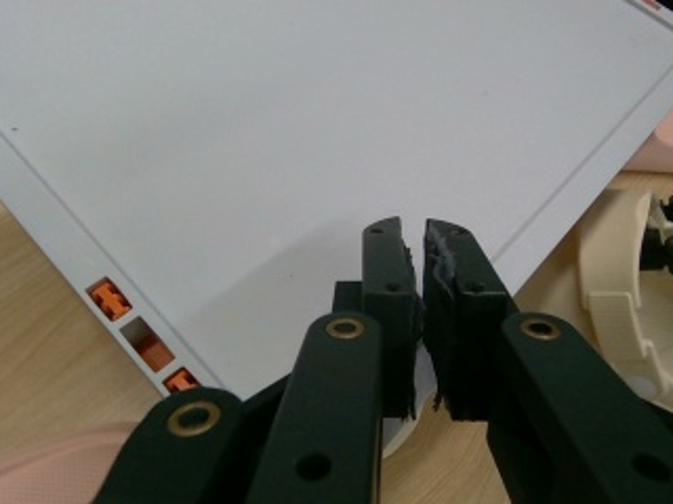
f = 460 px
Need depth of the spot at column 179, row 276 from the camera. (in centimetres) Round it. Depth: 11 centimetres.
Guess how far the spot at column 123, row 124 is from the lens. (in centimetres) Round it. Roughly 12 centimetres from the viewpoint.
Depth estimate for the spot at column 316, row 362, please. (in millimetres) The camera is 66 millimetres from the spot at column 316, row 362.
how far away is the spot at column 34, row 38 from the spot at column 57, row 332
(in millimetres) That's roughly 180 millimetres.
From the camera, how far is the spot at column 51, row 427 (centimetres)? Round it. Depth: 24 centimetres.
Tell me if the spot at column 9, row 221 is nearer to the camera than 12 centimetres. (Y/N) N
